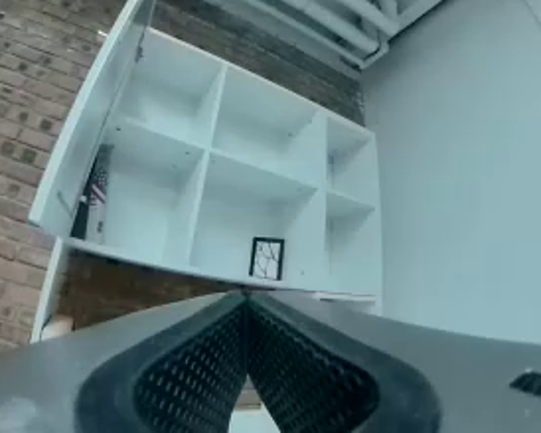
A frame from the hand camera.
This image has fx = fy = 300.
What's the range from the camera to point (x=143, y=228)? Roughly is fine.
Around 34 inches
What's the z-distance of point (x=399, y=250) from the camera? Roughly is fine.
Around 56 inches
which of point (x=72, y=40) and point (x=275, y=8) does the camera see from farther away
Point (x=275, y=8)
